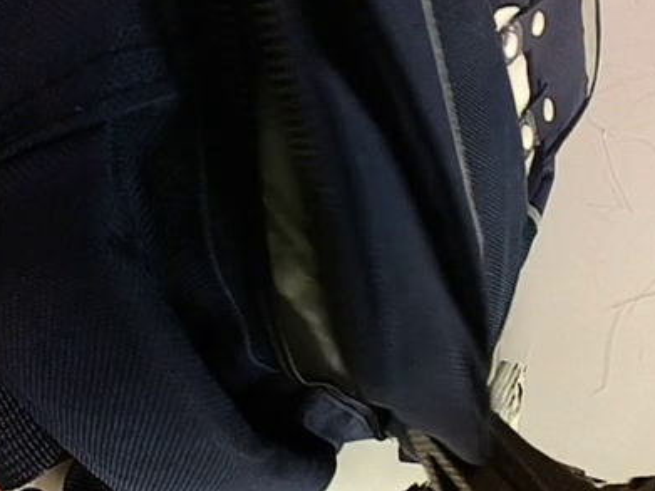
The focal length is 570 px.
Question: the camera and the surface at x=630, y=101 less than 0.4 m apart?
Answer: nope

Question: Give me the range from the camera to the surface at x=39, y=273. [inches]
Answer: The surface at x=39, y=273 sits about 3.6 in away.

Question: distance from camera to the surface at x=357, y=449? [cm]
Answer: Somewhere near 34.1 cm.

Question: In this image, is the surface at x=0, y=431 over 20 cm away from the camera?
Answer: nope

